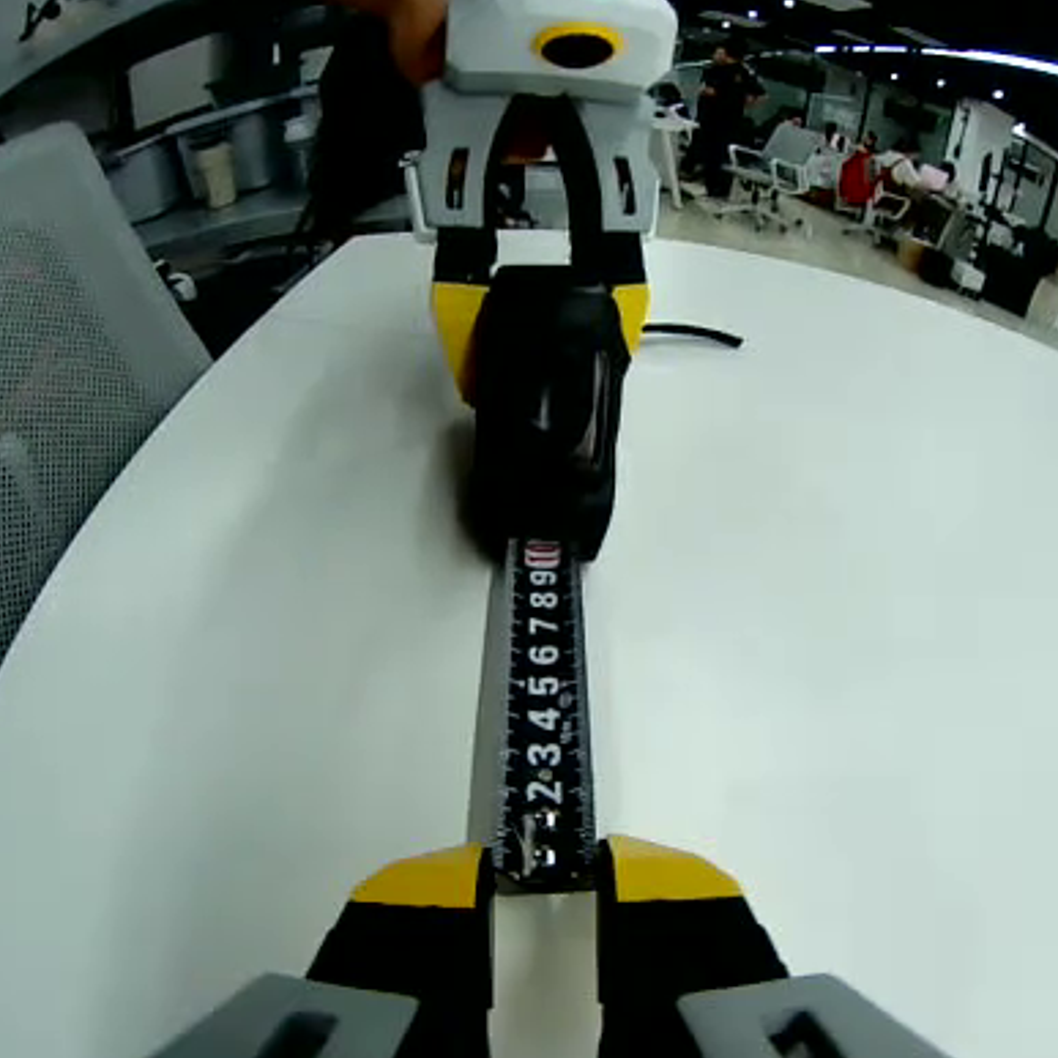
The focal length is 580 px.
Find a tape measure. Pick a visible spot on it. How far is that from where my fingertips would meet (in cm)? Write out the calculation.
Where the fingertips would meet: at (570, 836), depth ≈ 12.5 cm
Tape measure: at (545, 837), depth ≈ 12.0 cm
Ahead = object depth - fingertip depth = 12.0 - 12.5 = -0.5 cm
Right of the fingertips ≈ -0.6 cm
Down from the fingertips ≈ -0.2 cm
Straight-line distance = √(ahead² + right² + down²) = √((-0.5)² + (-0.6)² + (-0.2)²) = 0.8 cm
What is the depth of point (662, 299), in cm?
37.7
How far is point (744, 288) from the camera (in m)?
0.414
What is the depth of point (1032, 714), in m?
0.162
